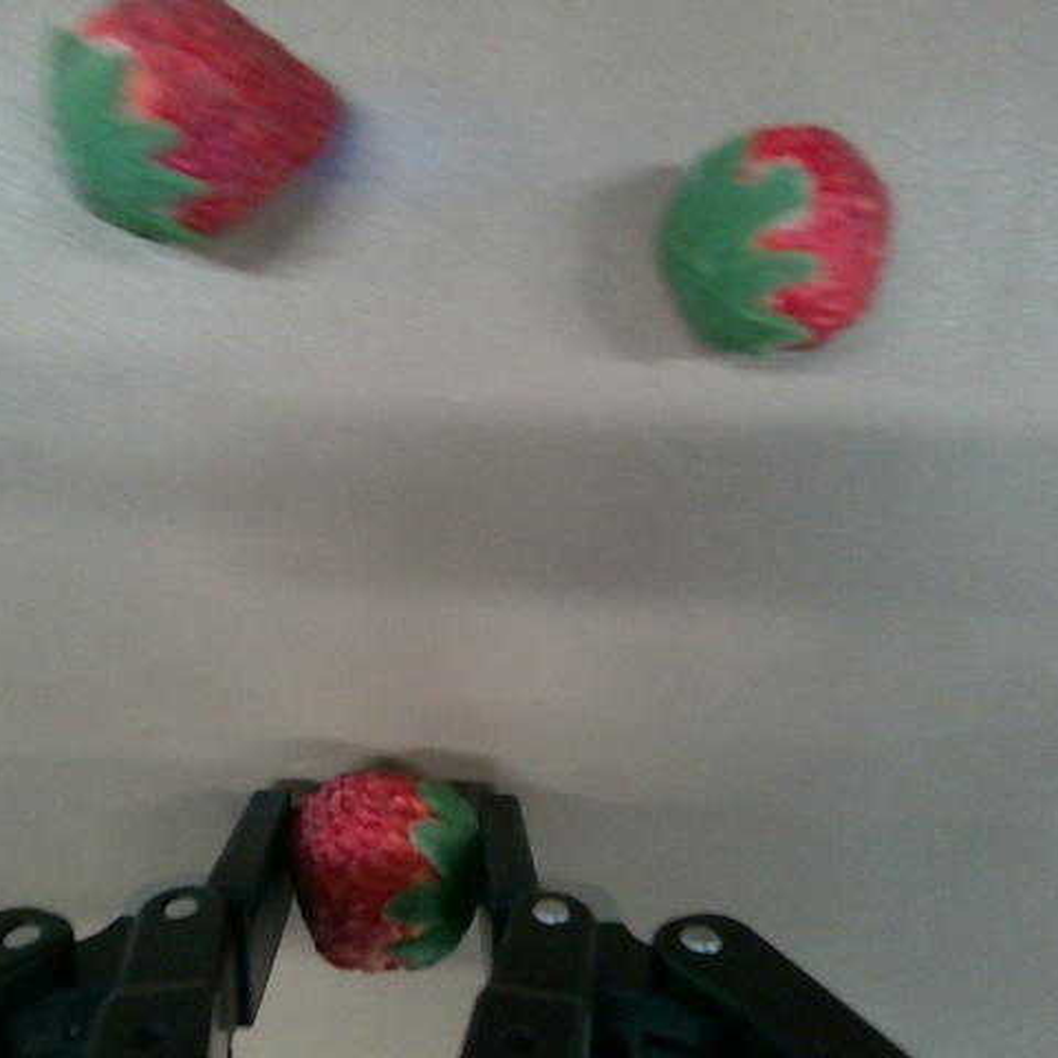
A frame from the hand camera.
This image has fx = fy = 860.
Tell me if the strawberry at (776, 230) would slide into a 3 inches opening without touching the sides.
Yes.
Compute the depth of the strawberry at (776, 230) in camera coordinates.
Roughly 11.1 centimetres.
